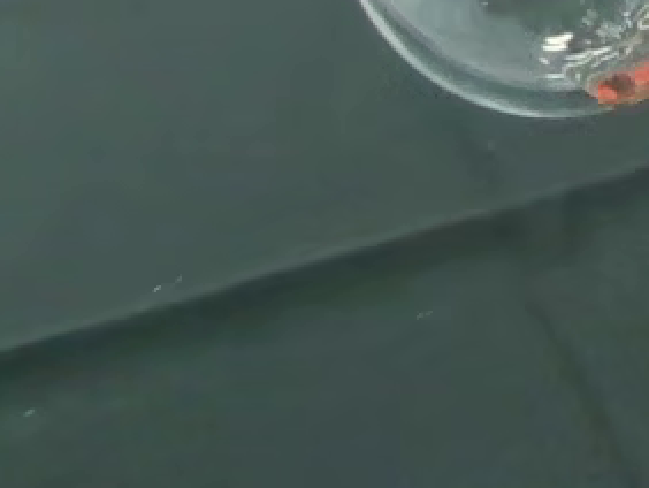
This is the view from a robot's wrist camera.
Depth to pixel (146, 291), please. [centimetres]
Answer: about 50.7 centimetres
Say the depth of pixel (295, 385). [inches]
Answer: about 17.6 inches
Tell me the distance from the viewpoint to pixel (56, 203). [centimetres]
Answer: about 57.0 centimetres
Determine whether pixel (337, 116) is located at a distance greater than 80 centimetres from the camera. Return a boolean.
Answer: false
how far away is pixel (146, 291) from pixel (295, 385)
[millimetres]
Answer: about 85 millimetres
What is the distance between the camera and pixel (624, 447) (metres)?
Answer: about 0.396 metres
